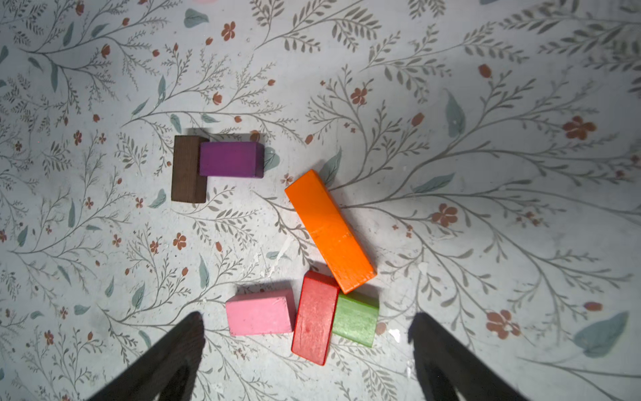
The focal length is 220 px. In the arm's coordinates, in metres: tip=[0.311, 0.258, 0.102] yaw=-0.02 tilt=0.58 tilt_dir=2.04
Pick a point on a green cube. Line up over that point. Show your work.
Green cube: at (357, 306)
Spot straight below the gripper: (342, 273)
Error right in the image ≈ 0.011 m
Error up in the image ≈ -0.022 m
Image right, in the arm's axes = (cos(yaw), sin(yaw)) = (cos(-0.02), sin(-0.02)) = (1.000, -0.020)
Image up, in the arm's axes = (-sin(yaw), cos(yaw)) = (0.020, 1.000)
Move = error right × image right + error up × image up = 0.011 × (1.000, -0.020) + (-0.022) × (0.020, 1.000) = (0.011, -0.022) m
Goal = tip + move = (0.311, 0.258) + (0.011, -0.022) = (0.322, 0.236) m
Length of the move = √(0.011² + (-0.022)²) = 0.025 m
Lined up to begin with (within 0.02 m)? 0.025 ≥ 0.02, so no
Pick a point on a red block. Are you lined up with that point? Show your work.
Red block: at (319, 294)
Spot straight below the gripper: (342, 273)
Error right in the image ≈ -0.019 m
Error up in the image ≈ -0.016 m
Image right, in the arm's axes = (cos(yaw), sin(yaw)) = (cos(-0.02), sin(-0.02)) = (1.000, -0.020)
Image up, in the arm's axes = (-sin(yaw), cos(yaw)) = (0.020, 1.000)
Move = error right × image right + error up × image up = -0.019 × (1.000, -0.020) + (-0.016) × (0.020, 1.000) = (-0.019, -0.016) m
Goal = tip + move = (0.311, 0.258) + (-0.019, -0.016) = (0.292, 0.242) m
Length of the move = √((-0.019)² + (-0.016)²) = 0.025 m
Lined up (within 0.02 m)? 0.025 ≥ 0.02, so no
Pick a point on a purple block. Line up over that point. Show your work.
Purple block: at (228, 159)
Spot straight below the gripper: (342, 273)
Error right in the image ≈ -0.102 m
Error up in the image ≈ 0.086 m
Image right, in the arm's axes = (cos(yaw), sin(yaw)) = (cos(-0.02), sin(-0.02)) = (1.000, -0.020)
Image up, in the arm's axes = (-sin(yaw), cos(yaw)) = (0.020, 1.000)
Move = error right × image right + error up × image up = -0.102 × (1.000, -0.020) + 0.086 × (0.020, 1.000) = (-0.100, 0.088) m
Goal = tip + move = (0.311, 0.258) + (-0.100, 0.088) = (0.211, 0.346) m
Length of the move = √((-0.100)² + 0.088²) = 0.133 m
Lined up to begin with (within 0.02 m)? 0.133 ≥ 0.02, so no
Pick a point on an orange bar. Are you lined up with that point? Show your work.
Orange bar: at (328, 229)
Spot straight below the gripper: (342, 273)
Error right in the image ≈ -0.011 m
Error up in the image ≈ 0.032 m
Image right, in the arm's axes = (cos(yaw), sin(yaw)) = (cos(-0.02), sin(-0.02)) = (1.000, -0.020)
Image up, in the arm's axes = (-sin(yaw), cos(yaw)) = (0.020, 1.000)
Move = error right × image right + error up × image up = -0.011 × (1.000, -0.020) + 0.032 × (0.020, 1.000) = (-0.010, 0.032) m
Goal = tip + move = (0.311, 0.258) + (-0.010, 0.032) = (0.301, 0.290) m
Length of the move = √((-0.010)² + 0.032²) = 0.034 m
Lined up (within 0.02 m)? 0.034 ≥ 0.02, so no
